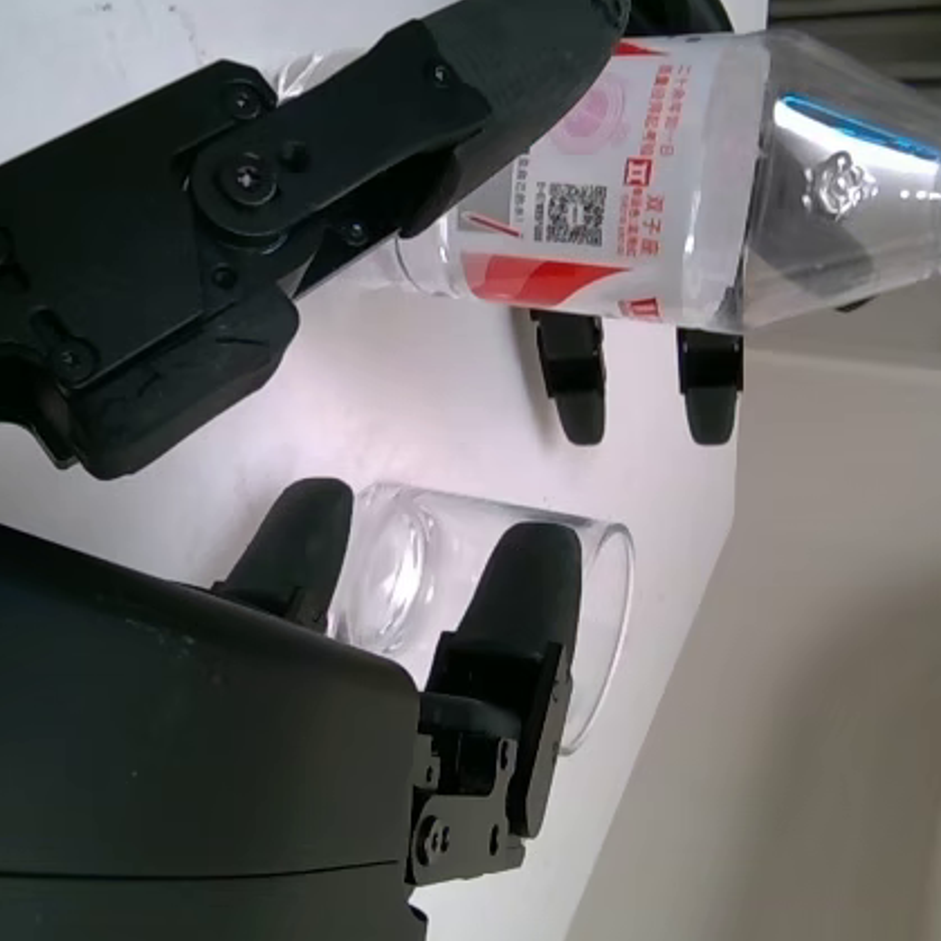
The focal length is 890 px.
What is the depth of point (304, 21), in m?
0.216
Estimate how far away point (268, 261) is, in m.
0.081
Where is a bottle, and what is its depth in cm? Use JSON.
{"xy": [737, 183], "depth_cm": 14.0}
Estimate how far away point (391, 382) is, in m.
0.297
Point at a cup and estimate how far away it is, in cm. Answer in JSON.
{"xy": [418, 549], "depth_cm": 28.2}
